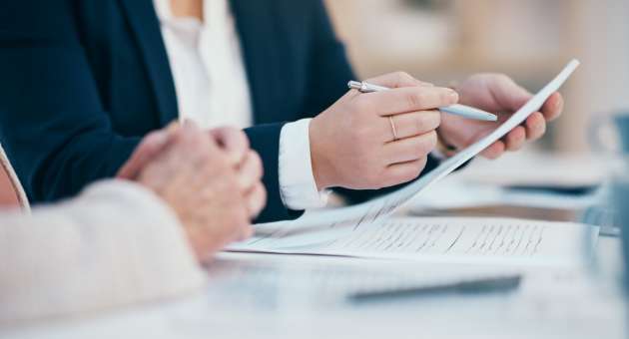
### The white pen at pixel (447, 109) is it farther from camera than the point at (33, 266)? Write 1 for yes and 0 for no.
1

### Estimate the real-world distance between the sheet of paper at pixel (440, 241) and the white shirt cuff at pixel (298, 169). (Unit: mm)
approximately 135 millimetres

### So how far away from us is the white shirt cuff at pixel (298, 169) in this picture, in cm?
approximately 92.1 centimetres

